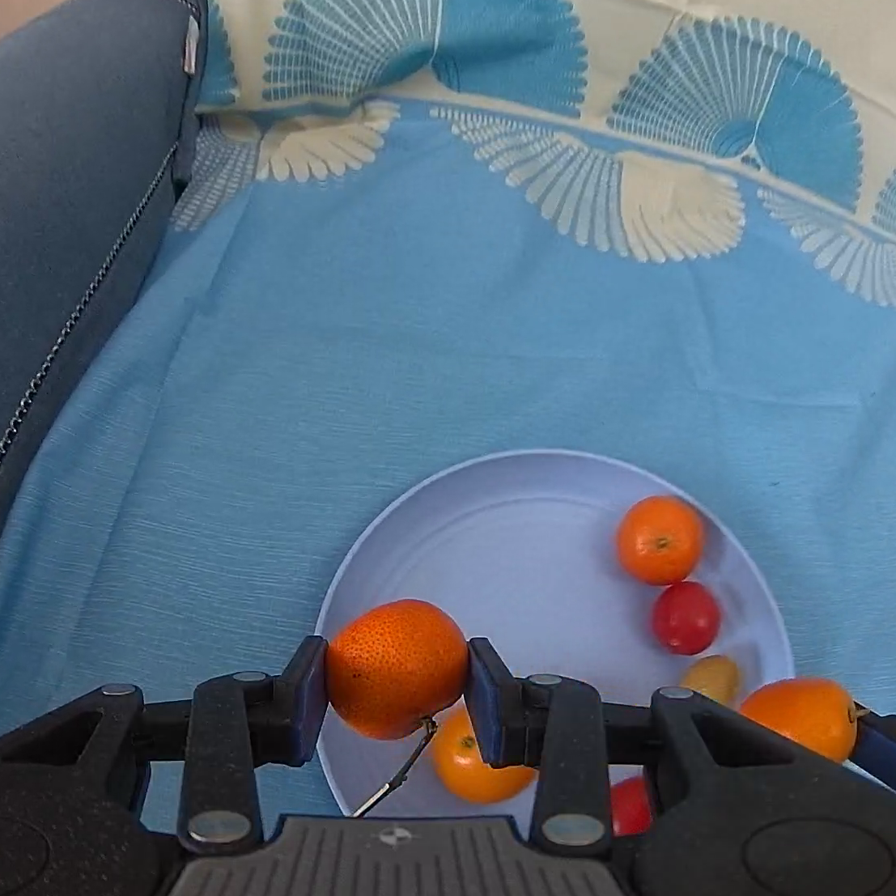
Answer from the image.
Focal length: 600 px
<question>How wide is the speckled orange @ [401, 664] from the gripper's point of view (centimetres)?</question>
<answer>3.3 centimeters</answer>
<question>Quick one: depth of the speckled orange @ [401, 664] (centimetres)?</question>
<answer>12.6 centimeters</answer>
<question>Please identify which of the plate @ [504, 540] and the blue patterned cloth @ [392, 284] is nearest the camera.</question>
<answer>the plate</answer>
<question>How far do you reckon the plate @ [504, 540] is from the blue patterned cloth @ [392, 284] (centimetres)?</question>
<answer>16.4 centimeters</answer>
